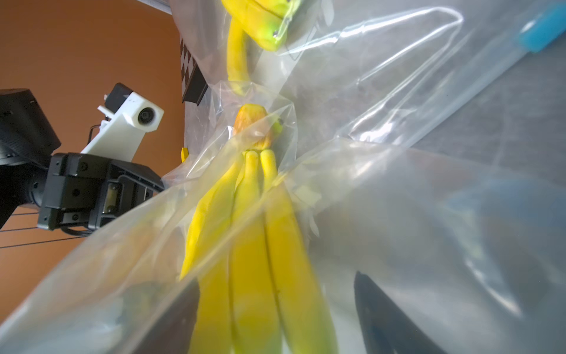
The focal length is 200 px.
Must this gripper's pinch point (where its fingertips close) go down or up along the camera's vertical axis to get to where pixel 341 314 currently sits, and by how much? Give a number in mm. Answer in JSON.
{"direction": "down", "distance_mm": 57}

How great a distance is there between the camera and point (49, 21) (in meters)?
0.52

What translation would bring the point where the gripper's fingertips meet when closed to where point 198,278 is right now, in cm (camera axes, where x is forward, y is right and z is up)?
(0.6, -4.1, 0.0)

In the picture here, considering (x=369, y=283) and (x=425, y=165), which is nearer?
(x=369, y=283)

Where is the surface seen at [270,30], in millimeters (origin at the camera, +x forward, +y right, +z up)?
(185, -6, 124)

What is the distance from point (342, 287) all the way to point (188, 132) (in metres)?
0.58

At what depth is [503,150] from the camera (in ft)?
0.30

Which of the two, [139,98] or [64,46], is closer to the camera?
[139,98]

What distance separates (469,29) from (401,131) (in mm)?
55

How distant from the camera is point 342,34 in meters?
0.16

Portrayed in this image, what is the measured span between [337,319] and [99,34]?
2.787 feet

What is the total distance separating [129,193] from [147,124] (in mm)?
79

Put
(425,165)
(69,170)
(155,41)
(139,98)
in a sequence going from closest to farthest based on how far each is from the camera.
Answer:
(425,165) < (69,170) < (139,98) < (155,41)

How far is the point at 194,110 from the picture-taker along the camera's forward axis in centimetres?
54.9

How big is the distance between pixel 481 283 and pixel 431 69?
0.359ft

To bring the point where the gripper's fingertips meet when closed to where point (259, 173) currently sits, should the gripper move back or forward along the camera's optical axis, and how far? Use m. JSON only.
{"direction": "forward", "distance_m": 0.073}

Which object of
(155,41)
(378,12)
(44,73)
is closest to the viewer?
(378,12)

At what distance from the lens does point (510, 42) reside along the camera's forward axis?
0.300ft

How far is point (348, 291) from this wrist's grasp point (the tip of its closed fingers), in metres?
0.09

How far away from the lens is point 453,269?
0.11 m

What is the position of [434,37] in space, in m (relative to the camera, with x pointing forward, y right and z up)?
(0.114, 0.091, 0.073)

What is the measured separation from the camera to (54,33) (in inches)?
20.54

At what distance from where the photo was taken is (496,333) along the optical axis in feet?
0.31

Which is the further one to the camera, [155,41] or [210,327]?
[155,41]

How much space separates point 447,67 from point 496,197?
0.224ft

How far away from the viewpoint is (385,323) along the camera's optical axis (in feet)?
0.23

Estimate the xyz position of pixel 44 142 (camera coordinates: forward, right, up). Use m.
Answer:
(0.215, -0.253, 0.031)
